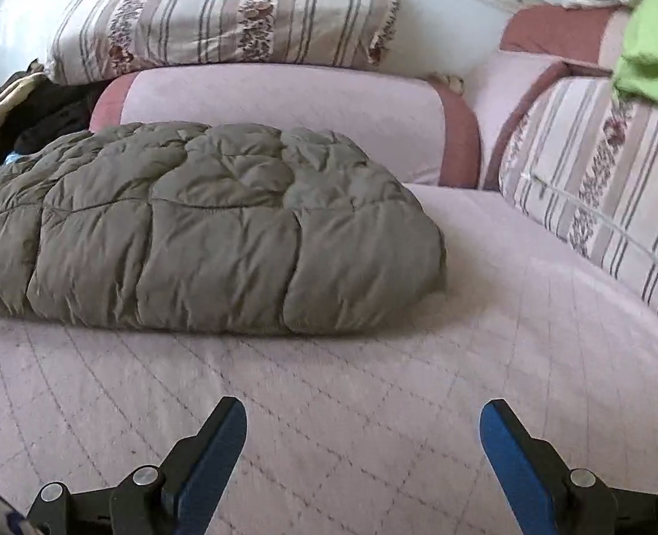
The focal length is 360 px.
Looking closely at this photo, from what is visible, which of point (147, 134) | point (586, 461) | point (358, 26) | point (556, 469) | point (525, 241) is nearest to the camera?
point (556, 469)

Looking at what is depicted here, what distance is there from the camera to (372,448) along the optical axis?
0.179m

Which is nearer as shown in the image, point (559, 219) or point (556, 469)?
point (556, 469)

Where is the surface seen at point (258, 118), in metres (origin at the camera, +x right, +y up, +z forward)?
(-0.132, 0.270, 0.612)

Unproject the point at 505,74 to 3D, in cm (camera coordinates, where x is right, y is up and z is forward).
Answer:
(40.7, 47.9, 70.9)

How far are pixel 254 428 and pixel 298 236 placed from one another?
4.60 inches

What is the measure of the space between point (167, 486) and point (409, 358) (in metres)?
0.207

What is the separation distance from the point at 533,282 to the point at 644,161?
27.5cm

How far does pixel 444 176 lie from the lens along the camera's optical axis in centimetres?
69.7

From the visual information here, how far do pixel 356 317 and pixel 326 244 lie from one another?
0.167 ft

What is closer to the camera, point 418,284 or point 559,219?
point 418,284

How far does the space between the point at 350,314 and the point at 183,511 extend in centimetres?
17.8

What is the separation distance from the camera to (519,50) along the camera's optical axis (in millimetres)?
731

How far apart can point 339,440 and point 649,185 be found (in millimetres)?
512

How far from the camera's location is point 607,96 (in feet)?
1.408

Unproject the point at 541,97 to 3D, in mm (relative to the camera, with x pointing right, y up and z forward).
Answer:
(429, 371, 604)

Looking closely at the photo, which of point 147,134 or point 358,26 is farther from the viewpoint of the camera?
point 358,26

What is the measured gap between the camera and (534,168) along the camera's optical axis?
59.5 centimetres

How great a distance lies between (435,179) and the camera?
2.286ft

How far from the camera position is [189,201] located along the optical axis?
0.227m

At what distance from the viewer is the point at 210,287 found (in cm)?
21.1

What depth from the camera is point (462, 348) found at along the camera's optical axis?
0.262m

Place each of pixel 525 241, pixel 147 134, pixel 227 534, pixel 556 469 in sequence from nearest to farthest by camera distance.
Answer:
pixel 556 469, pixel 227 534, pixel 147 134, pixel 525 241
